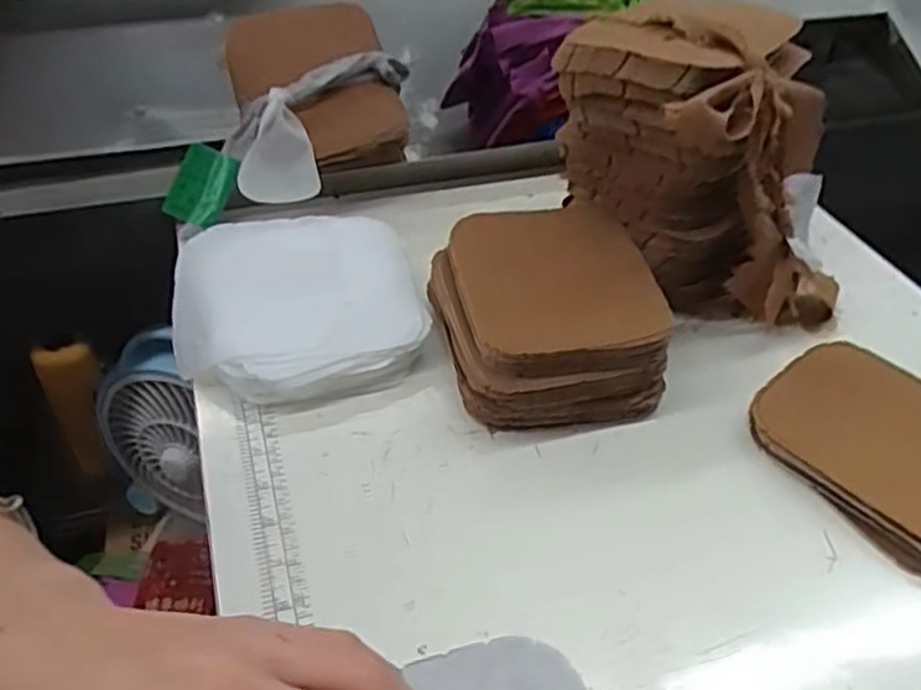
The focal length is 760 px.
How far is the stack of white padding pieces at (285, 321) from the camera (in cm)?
51.5
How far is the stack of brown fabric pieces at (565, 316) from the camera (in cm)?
49.4
